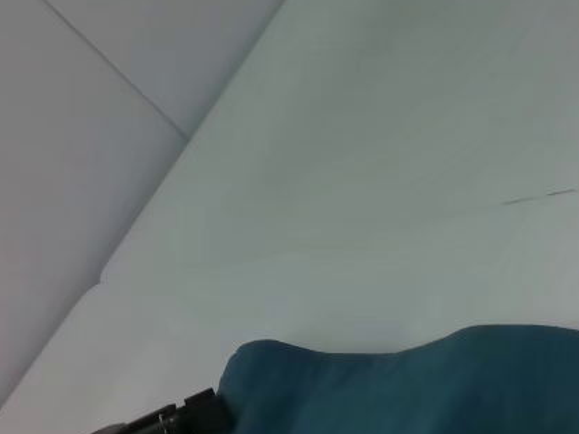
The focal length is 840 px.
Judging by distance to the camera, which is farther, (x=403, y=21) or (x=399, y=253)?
(x=403, y=21)

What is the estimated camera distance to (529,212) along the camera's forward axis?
1.556 feet

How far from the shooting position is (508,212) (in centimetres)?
48.8

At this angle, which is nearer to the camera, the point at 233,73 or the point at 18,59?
the point at 18,59

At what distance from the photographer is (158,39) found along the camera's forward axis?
1035 mm

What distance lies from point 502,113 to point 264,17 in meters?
0.631

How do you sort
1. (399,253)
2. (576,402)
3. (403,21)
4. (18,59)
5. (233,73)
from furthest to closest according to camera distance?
(233,73), (18,59), (403,21), (399,253), (576,402)

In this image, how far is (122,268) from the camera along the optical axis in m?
0.899

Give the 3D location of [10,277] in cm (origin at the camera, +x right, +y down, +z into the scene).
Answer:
(-29.3, 6.3, 90.9)

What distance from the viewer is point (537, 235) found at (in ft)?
1.498

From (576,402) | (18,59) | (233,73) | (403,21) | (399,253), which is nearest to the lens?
(576,402)

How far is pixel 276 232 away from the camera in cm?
69.3

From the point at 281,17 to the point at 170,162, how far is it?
0.252m

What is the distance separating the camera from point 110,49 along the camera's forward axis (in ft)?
3.267

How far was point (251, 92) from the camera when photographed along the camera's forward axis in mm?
994

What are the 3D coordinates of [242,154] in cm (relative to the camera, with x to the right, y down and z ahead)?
(-4.9, -6.5, 87.6)

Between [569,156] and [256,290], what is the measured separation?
0.876 ft

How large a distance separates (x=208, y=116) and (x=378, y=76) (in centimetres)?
34.1

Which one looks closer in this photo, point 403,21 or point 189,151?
point 403,21

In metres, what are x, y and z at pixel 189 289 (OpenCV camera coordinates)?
(-0.087, 0.063, 0.741)

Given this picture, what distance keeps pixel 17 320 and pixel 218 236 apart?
275 mm

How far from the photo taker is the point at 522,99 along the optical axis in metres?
0.560

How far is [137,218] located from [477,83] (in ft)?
1.592
